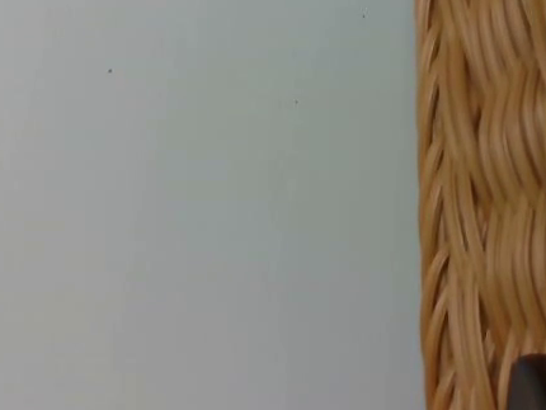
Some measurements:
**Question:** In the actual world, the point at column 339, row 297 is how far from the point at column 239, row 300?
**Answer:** 35 millimetres

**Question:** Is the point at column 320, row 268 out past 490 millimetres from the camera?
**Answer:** no

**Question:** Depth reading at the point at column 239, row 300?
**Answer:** 248 millimetres

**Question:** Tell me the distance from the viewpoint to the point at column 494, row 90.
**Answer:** 135 millimetres

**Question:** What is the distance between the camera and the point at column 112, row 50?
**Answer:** 245 millimetres

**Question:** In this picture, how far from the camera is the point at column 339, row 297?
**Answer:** 261 millimetres

